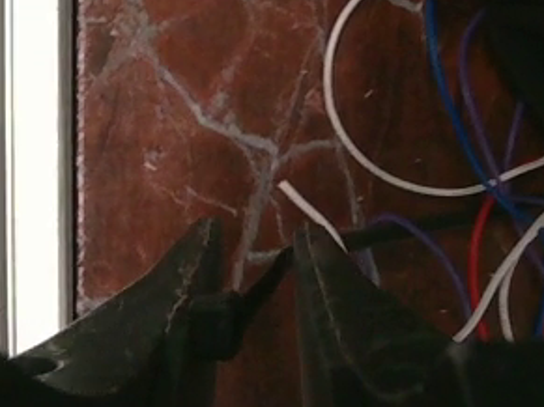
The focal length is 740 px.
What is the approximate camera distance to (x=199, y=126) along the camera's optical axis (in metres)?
0.199

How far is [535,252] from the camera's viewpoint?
0.221m

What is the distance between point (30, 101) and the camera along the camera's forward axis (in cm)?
19.0

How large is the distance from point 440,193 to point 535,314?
5.0 centimetres

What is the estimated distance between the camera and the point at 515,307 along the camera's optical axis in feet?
0.734

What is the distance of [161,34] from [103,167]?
0.039 m

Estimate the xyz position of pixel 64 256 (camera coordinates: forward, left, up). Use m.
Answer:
(0.197, 0.055, -0.014)

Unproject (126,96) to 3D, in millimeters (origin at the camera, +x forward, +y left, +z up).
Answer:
(194, 39, 29)

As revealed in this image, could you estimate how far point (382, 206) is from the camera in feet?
0.695

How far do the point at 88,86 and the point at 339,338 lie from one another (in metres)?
0.128

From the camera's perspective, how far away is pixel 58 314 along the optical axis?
0.199 metres

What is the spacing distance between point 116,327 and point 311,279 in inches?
1.23

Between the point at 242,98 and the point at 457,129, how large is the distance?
6.3 centimetres

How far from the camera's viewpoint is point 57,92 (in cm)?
19.1

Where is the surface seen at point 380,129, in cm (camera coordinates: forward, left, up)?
(20.9, -3.1, 2.1)

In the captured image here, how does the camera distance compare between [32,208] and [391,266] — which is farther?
[391,266]

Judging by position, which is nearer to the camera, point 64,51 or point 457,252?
point 64,51

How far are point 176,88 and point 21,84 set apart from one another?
0.040 meters

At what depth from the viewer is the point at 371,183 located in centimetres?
21.0

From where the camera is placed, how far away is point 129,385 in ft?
0.219
